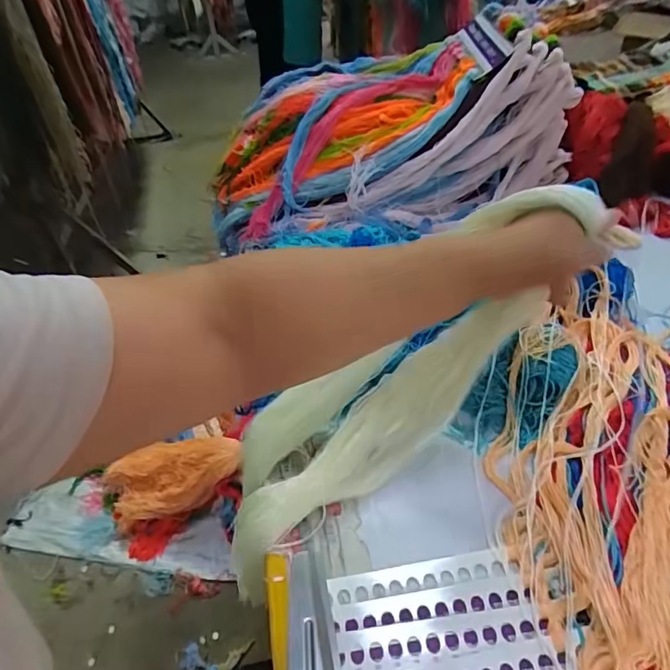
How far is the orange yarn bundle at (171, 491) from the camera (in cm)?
107.2
